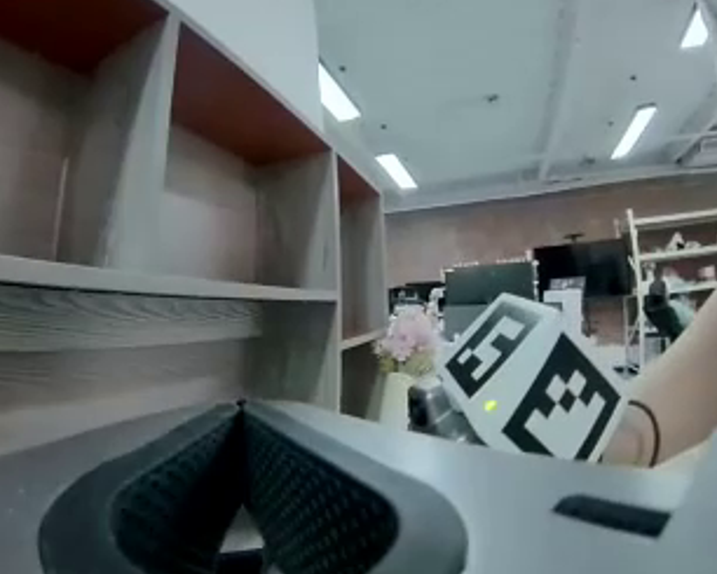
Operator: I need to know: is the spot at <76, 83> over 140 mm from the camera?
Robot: Yes.
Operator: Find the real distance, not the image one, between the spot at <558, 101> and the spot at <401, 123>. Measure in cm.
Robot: 155.2 cm.
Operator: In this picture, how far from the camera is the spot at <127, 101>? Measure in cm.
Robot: 19.5 cm.
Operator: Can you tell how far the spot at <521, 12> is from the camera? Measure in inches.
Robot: 81.4 in.
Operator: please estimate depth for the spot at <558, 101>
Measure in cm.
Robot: 310.1 cm.
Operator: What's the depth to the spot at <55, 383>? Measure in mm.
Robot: 224 mm.
